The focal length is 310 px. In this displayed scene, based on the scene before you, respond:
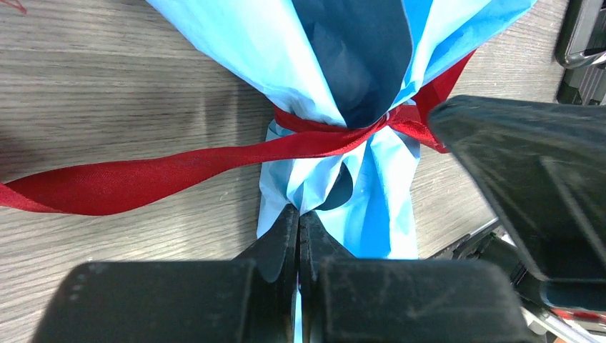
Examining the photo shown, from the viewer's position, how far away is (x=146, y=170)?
0.387 feet

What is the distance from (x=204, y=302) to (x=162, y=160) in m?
0.104

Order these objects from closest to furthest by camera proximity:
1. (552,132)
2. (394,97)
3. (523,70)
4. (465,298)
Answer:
(465,298), (552,132), (394,97), (523,70)

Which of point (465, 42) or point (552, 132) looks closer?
point (552, 132)

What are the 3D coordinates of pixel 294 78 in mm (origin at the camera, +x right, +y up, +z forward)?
(-3, 32, 105)

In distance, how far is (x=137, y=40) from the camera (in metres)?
0.108

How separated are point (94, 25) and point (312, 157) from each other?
83mm

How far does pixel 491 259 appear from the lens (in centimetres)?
49.6

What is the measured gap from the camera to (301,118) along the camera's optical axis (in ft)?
0.393

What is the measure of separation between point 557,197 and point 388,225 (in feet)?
0.211

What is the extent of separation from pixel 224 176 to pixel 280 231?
0.199 ft

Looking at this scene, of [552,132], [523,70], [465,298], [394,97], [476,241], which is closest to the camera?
[465,298]

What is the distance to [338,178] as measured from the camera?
0.133 m

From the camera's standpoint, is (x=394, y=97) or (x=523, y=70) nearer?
(x=394, y=97)

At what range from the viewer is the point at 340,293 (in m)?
0.032

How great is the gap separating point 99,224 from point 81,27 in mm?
75

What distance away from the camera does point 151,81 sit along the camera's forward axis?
0.116 meters

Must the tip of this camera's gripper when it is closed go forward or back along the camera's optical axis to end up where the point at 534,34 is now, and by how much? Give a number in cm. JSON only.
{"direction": "forward", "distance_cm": 16.0}

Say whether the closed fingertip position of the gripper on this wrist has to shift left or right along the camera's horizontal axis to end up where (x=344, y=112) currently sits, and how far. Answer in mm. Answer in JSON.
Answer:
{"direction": "right", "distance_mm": 21}

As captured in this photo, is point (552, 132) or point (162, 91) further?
point (162, 91)

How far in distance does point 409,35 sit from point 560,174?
2.57 inches

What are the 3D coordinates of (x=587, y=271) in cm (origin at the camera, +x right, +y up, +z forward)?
(10.3, -3.6, 11.1)

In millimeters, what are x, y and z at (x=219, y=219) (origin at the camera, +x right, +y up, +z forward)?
(-45, -25, 164)

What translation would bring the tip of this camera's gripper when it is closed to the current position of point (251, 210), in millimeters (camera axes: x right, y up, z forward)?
(-26, -3, 27)

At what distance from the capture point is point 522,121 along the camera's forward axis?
97 millimetres

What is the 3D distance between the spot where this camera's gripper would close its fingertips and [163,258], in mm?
71

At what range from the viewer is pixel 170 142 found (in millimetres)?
130
